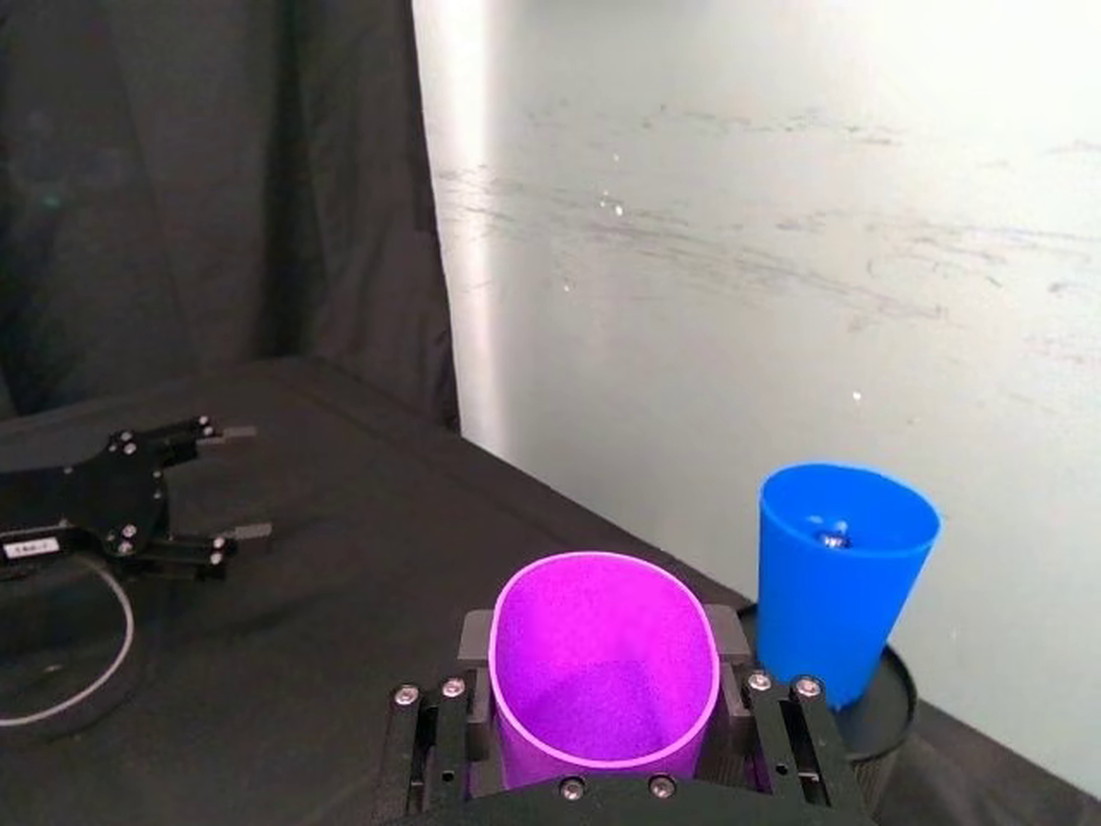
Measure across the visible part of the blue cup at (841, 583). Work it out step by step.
True size ≈ 5.3 cm
Edges: (760, 546), (900, 610)
Size in pixels = √((900 - 760)² + (610 - 546)²) = 154 px
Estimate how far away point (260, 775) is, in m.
0.34
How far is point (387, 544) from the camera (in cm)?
52.0
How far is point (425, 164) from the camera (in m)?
0.91
